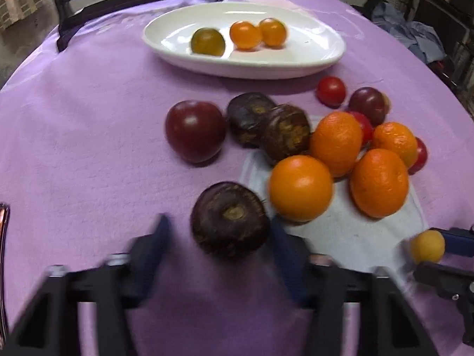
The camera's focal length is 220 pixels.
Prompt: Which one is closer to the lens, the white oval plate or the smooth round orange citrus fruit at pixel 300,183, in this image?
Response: smooth round orange citrus fruit

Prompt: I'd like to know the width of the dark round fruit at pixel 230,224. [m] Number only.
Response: 0.040

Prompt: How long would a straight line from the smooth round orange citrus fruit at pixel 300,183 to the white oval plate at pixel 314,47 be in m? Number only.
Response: 0.237

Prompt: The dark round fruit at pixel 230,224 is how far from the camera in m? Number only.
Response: 0.105

